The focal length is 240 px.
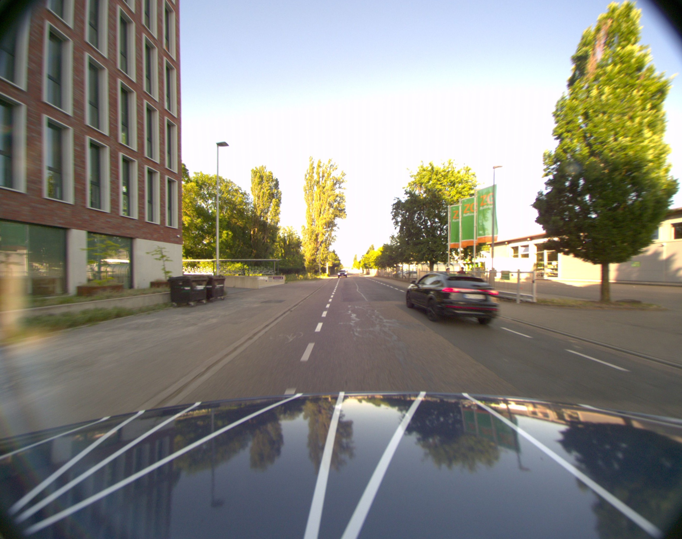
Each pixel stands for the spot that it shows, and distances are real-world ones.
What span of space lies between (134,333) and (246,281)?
15103 mm

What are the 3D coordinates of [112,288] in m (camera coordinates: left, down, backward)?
(8.49, 0.61, -8.84)

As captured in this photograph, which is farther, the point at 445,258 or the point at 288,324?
the point at 445,258

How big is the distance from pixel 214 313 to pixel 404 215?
61.9ft

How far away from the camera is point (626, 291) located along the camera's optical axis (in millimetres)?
16940

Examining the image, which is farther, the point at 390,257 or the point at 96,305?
the point at 390,257

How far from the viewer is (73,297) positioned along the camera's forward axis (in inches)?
370

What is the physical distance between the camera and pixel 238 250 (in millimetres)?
49762

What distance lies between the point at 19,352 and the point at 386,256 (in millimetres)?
38078

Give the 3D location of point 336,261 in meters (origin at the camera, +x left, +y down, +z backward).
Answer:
(1.98, -3.53, -76.41)

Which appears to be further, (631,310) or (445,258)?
(445,258)

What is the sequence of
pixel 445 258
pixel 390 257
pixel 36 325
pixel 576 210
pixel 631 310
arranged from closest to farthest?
pixel 36 325, pixel 631 310, pixel 576 210, pixel 445 258, pixel 390 257

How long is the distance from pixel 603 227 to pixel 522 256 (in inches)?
1474

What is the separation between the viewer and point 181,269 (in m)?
15.2

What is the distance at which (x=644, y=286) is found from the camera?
19.6m

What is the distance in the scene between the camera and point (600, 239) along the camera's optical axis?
34.4 feet

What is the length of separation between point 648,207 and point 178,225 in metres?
23.1

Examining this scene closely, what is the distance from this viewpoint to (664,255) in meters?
21.6

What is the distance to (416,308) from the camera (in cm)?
1005

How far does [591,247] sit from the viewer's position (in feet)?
35.7

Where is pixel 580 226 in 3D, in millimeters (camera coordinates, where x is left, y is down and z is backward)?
(-10760, -2039, -10839)

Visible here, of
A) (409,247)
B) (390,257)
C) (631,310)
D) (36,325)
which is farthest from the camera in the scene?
(390,257)

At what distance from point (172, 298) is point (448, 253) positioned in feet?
75.2
